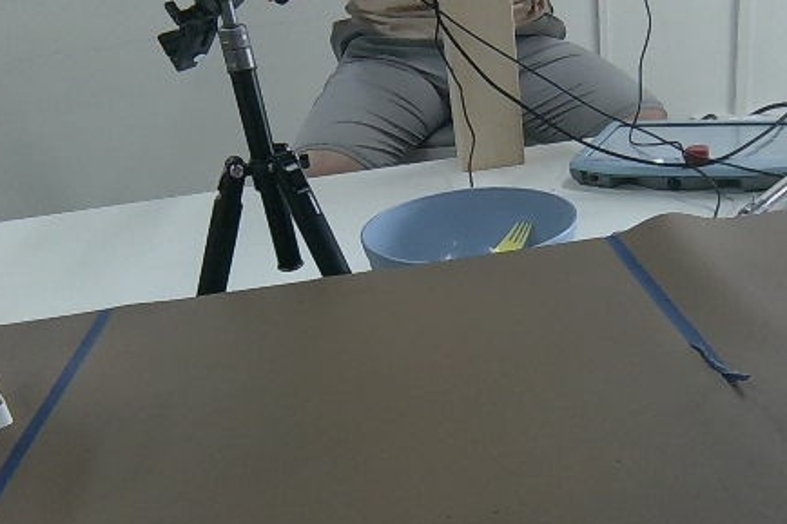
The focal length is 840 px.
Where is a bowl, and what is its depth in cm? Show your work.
Position in the image: (450, 225)
Opposite edges: (361, 238), (574, 207)
Size in pixels = sqrt((574 - 361)^2 + (238 - 207)^2) = 215 px
Physical size: about 19.7 cm
Depth = focal length * physical size / size in pixels = 840 * 19.7 / 215 = 77.0 cm
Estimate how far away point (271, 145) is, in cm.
68.7
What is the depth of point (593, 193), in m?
1.08
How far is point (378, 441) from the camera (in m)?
0.45
